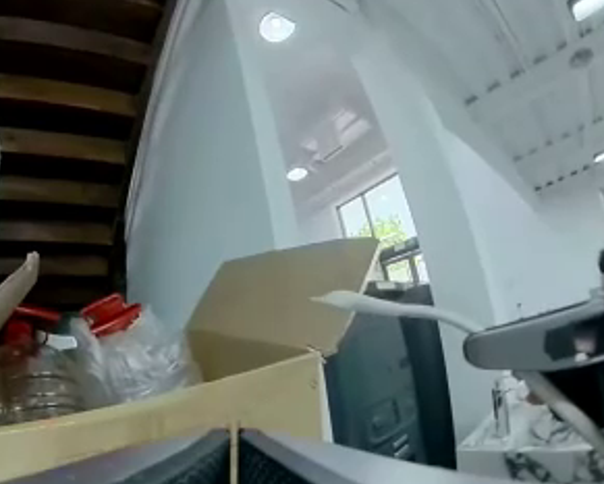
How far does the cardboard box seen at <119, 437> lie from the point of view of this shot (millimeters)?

253 mm

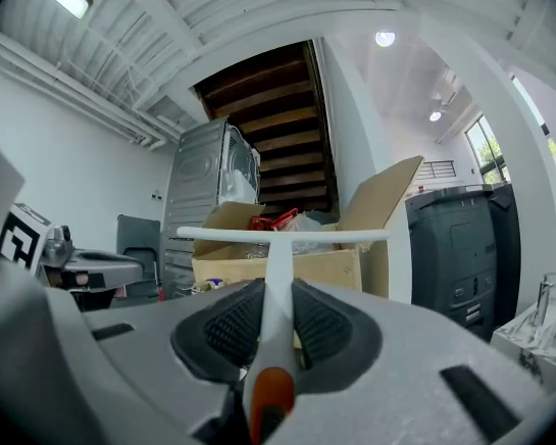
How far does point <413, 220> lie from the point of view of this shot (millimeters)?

628 mm

